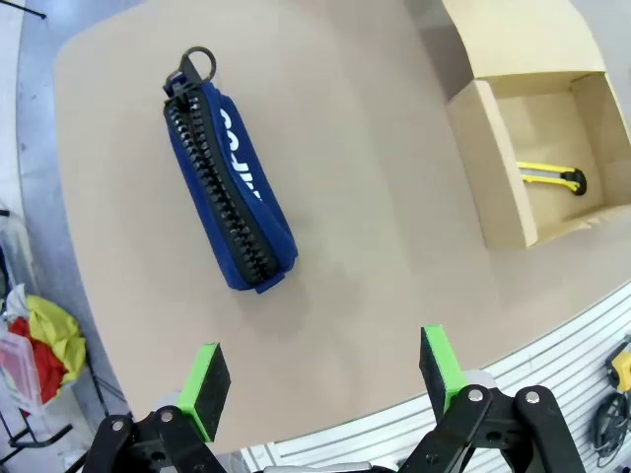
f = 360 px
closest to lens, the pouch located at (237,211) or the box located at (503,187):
pouch
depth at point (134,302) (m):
0.376
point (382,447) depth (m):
0.525
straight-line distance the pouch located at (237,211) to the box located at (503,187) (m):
0.264
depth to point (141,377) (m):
0.376
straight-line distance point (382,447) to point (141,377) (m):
0.397
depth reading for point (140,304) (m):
0.376
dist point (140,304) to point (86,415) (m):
1.374
